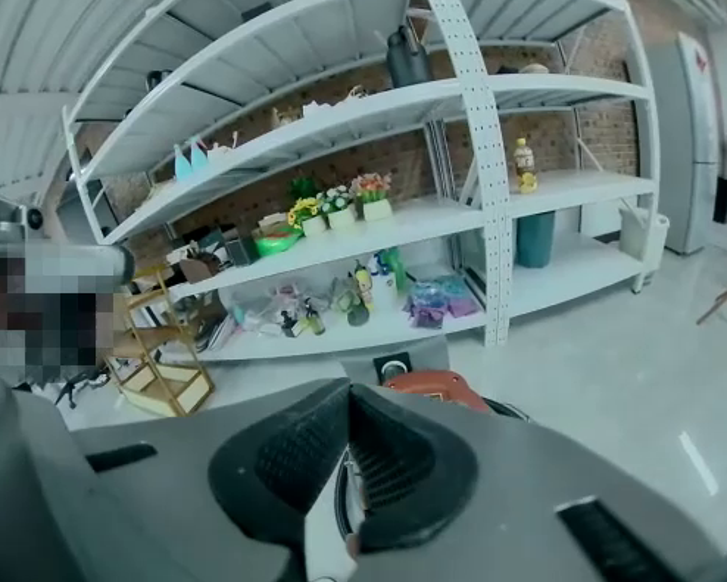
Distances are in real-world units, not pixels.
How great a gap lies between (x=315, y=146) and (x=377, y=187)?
446 millimetres

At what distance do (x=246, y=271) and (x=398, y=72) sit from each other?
0.914m

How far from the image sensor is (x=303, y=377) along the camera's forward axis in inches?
43.20

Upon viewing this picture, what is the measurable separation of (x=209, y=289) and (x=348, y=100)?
944 mm

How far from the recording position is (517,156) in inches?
26.01

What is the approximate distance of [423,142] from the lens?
1.109 m

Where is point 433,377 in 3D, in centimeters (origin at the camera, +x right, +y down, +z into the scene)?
(13.5, 16.8, 41.0)

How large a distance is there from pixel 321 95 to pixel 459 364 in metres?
1.576

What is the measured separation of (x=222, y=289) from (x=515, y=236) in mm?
2006

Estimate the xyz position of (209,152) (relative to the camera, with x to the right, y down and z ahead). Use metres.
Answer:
(-0.612, -0.547, 0.679)

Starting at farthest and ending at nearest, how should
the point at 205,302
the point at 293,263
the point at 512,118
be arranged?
1. the point at 205,302
2. the point at 512,118
3. the point at 293,263

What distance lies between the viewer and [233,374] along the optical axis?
1218 millimetres

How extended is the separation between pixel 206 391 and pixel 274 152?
52.76 inches

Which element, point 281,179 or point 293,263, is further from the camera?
point 281,179

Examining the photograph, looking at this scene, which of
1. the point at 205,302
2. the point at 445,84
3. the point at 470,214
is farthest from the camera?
the point at 205,302

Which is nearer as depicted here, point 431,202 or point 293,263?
point 293,263

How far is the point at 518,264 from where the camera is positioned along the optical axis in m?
1.091

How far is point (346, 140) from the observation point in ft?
3.468

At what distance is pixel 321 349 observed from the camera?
102.6 cm

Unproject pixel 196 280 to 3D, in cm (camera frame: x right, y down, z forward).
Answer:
(-76.5, -3.8, 87.3)

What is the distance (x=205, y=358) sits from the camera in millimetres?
1158

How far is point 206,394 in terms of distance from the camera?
108.8 centimetres
